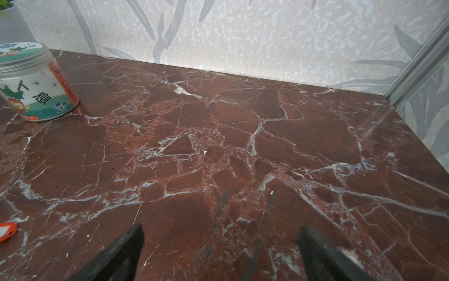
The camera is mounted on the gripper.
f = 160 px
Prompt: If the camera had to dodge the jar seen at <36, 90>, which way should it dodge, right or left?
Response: right

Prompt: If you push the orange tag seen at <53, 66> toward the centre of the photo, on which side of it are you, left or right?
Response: left

